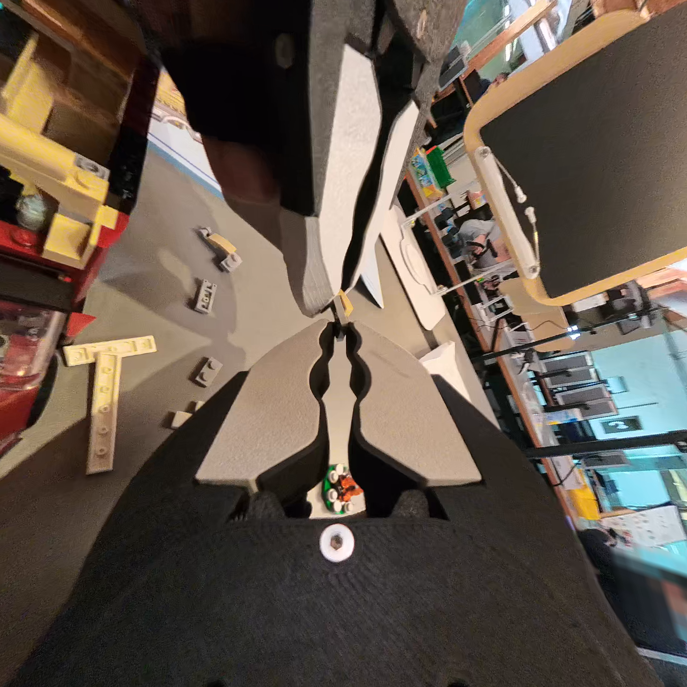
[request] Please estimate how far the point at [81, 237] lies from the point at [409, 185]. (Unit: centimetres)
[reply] A string stretched from the point at [81, 237] to the point at [409, 185] would measure 187.1 cm.
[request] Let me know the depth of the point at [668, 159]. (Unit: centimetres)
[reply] The distance from the camera to the point at [668, 159] is 39.5 cm.
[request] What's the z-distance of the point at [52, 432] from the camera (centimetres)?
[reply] The point at [52, 432] lies at roughly 10.7 cm from the camera.
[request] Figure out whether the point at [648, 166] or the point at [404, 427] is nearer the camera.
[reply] Weighing the point at [404, 427] against the point at [648, 166] for camera distance, the nearer is the point at [404, 427].
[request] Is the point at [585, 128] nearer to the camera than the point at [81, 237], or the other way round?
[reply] Of the point at [81, 237] and the point at [585, 128], the shallower in depth is the point at [81, 237].
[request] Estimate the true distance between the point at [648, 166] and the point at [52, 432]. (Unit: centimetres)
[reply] The Euclidean distance from the point at [648, 166] to the point at [52, 432] measures 66.7 cm.
